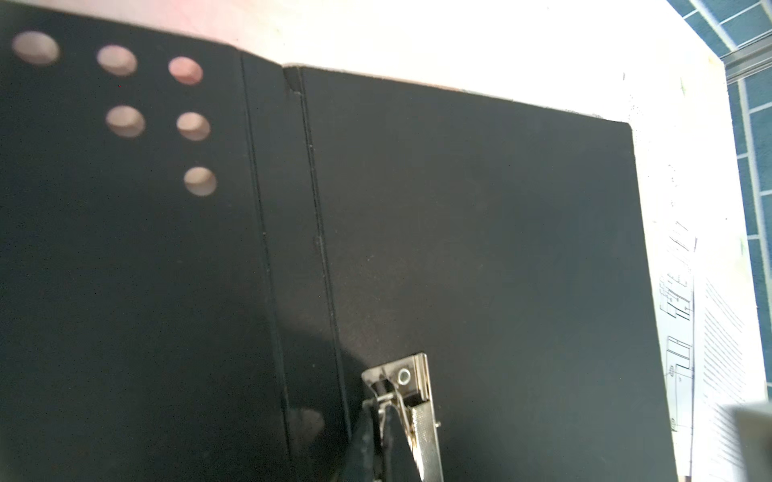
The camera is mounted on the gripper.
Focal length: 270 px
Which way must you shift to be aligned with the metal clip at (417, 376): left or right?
right
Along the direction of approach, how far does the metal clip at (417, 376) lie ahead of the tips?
approximately 17 millimeters
